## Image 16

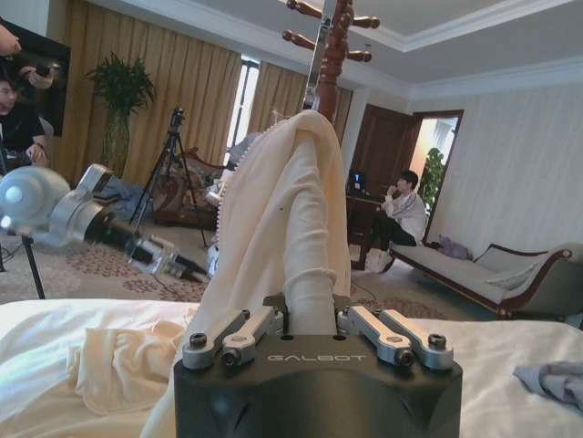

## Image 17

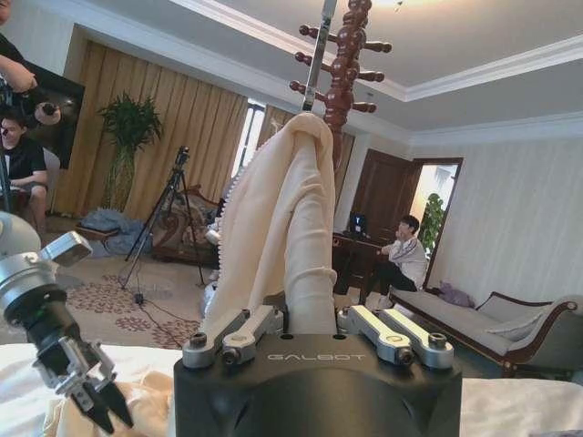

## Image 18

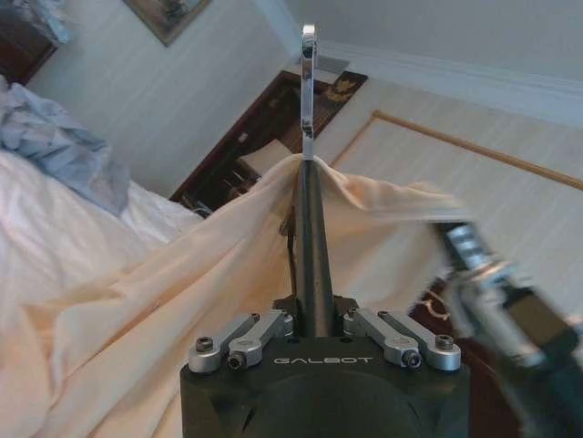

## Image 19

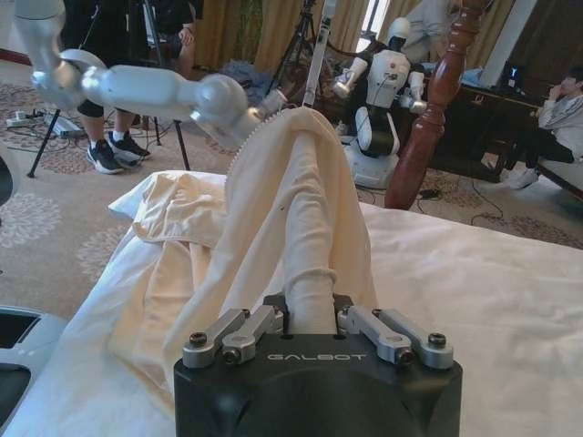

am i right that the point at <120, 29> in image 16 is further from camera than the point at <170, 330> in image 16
Yes
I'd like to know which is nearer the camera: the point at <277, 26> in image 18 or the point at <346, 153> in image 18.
point at <346, 153> in image 18
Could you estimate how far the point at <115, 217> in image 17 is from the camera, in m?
3.62
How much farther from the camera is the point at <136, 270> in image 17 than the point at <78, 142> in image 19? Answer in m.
0.94
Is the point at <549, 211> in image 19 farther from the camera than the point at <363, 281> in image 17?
No
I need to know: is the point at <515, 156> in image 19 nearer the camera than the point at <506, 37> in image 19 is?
Yes
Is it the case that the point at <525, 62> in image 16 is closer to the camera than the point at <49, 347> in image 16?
No
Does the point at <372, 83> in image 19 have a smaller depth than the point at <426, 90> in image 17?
Yes
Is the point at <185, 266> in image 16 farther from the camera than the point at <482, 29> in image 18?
No
